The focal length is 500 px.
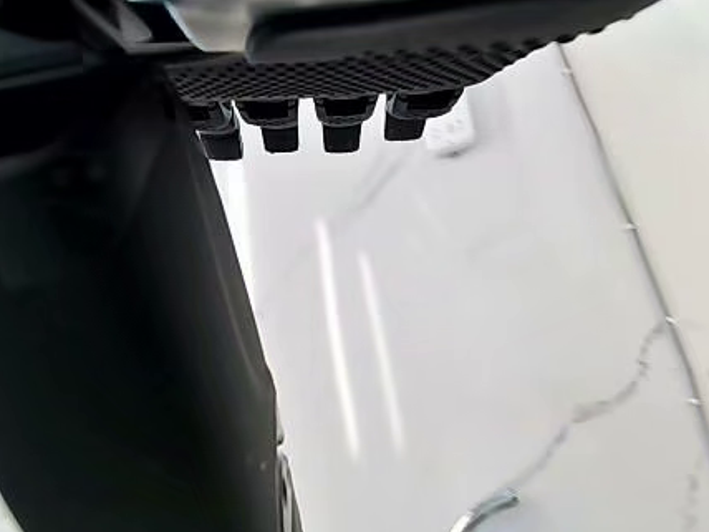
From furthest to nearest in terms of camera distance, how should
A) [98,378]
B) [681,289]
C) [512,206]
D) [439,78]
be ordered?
[512,206] > [681,289] > [439,78] > [98,378]

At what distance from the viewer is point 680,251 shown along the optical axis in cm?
55.7

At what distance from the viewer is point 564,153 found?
0.731 meters

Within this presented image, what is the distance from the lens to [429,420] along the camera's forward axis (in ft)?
2.264

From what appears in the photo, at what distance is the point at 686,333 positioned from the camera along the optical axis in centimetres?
59.9

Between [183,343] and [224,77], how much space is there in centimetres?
4.6

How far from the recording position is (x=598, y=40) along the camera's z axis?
2.043 feet

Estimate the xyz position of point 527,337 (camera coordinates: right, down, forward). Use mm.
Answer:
(222, 91, 679)

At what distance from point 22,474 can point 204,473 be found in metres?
0.020

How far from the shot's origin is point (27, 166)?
0.042 meters

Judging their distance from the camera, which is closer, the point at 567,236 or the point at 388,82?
the point at 388,82

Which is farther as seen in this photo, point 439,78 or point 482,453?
point 482,453

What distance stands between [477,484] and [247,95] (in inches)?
25.77

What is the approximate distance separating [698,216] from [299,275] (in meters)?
0.536

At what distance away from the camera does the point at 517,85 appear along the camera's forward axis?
2.577 feet

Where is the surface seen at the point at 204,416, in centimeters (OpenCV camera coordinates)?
(-1.8, 1.8, 6.0)

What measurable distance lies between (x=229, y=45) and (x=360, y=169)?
0.798 m

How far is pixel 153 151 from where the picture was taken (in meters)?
0.053

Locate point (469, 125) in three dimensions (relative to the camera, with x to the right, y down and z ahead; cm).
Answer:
(17.5, -21.6, 77.8)

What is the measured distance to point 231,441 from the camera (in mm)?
64

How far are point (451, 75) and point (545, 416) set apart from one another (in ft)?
2.090

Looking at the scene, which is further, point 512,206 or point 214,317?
point 512,206

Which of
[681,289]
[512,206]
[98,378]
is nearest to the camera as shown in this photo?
[98,378]
